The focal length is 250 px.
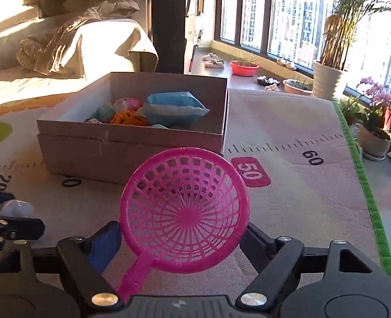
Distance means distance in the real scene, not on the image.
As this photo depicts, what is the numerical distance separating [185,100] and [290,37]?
2.929 meters

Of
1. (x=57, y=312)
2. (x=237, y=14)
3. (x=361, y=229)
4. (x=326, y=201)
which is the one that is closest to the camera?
(x=57, y=312)

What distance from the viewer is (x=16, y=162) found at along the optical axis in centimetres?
27.5

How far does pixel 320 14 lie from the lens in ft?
7.018

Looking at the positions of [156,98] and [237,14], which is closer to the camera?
[156,98]

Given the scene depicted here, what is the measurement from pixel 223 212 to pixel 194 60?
333.1 centimetres

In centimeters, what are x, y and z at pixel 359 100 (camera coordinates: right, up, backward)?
(129.6, 46.5, -163.8)

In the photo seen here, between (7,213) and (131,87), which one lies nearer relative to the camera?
(7,213)

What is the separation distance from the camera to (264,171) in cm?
28.9

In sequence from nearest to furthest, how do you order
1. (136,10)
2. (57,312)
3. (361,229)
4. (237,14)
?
(57,312) → (361,229) → (136,10) → (237,14)

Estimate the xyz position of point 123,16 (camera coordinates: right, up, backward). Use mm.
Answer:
(-327, 680, -1025)

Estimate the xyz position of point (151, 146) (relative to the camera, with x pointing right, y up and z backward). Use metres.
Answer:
(-0.039, 0.011, -0.221)

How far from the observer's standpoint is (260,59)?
2.862 meters

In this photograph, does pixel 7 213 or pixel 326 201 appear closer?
pixel 7 213

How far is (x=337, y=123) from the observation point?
0.381 metres

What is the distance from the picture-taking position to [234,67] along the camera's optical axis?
2.731 m

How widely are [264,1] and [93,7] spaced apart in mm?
2509

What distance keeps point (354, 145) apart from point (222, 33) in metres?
4.036

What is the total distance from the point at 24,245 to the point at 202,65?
3186 millimetres

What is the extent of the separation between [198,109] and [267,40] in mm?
3126

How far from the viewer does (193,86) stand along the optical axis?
376 mm

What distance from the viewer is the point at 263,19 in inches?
110.95

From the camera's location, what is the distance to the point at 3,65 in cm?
115.3
